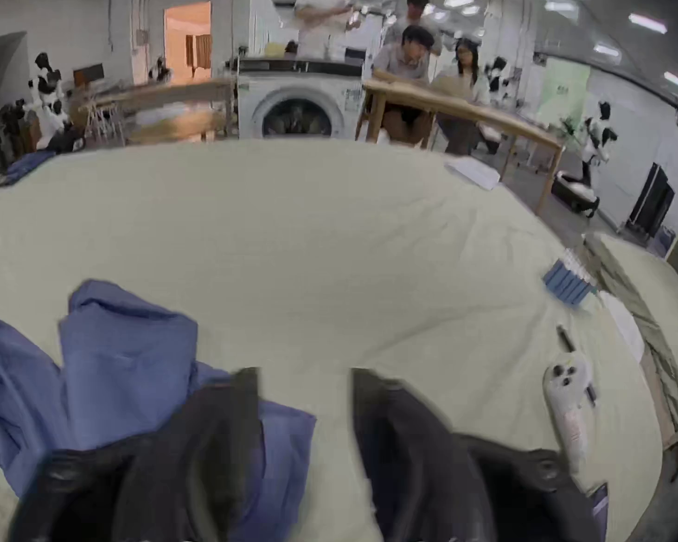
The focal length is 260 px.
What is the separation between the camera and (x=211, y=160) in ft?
1.856

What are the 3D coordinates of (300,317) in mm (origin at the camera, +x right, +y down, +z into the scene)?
(-40, 50, 277)

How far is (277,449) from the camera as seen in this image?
0.541 feet

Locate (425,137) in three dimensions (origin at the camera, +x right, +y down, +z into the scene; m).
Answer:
(0.704, -1.024, 1.834)

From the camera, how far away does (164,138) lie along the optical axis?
110.3 cm

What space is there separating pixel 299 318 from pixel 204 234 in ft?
0.652

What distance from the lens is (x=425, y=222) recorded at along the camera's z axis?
458mm

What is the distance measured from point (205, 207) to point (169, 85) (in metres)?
1.154

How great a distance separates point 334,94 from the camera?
3.411 feet

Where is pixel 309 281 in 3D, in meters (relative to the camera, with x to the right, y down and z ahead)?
(-0.035, 0.013, 0.316)

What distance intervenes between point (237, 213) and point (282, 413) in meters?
0.319

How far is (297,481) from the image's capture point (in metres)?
0.156

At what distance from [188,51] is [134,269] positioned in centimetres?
644.4

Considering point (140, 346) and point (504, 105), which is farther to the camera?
point (504, 105)

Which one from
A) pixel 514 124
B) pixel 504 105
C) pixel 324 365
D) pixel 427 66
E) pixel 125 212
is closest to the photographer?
pixel 324 365

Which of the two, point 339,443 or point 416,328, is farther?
point 416,328

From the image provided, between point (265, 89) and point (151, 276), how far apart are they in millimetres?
1087

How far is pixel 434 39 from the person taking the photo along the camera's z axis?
1.432 meters

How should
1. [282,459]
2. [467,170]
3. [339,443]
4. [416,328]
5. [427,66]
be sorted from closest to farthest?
[282,459] < [339,443] < [416,328] < [467,170] < [427,66]

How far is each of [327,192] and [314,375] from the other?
356 millimetres

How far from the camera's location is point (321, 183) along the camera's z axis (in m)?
0.514

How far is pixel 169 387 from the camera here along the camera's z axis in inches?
7.11

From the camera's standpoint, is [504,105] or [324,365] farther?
[504,105]
